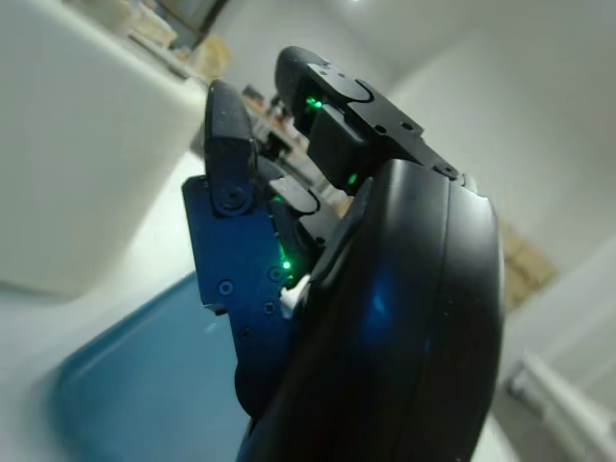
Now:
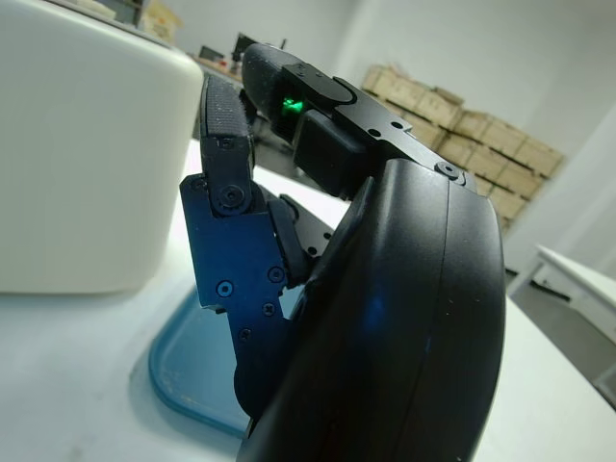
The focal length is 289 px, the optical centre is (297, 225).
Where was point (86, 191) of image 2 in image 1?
[55, 183]
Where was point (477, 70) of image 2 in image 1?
[490, 168]
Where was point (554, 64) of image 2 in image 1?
[564, 180]
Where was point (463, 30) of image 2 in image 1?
[484, 130]
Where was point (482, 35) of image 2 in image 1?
[501, 138]
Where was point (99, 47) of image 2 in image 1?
[108, 57]
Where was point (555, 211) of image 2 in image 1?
[543, 321]
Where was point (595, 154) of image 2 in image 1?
[590, 274]
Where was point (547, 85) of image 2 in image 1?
[553, 198]
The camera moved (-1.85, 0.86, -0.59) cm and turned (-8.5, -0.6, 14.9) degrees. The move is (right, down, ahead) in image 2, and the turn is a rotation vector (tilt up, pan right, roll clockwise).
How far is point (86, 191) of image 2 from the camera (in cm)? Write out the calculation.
Same point in image 1: (55, 183)
Lens distortion: small
Without the rotation = (55, 183) rotated by (8.5, 0.6, -14.9) degrees = (48, 204)
Disparity in x = 48 - 86 = -38 px
Pixels from centre = 48 - 297 = -249 px
Depth = (focal length · move right - pixels from centre · move ahead) / disparity = (289 · (-1.85) - (-249) · (-0.59)) / (-38) = (-534.65 - 146.91) / (-38) = -681.56 / (-38) = 17.9 cm
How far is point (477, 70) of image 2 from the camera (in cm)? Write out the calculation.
Same point in image 1: (490, 168)
Lens distortion: small
Without the rotation = (490, 168) rotated by (8.5, 0.6, -14.9) degrees = (477, 69)
Disparity in y = 69 - 70 = -1 px, too small to triangulate
Depth ≈ 304.5 cm
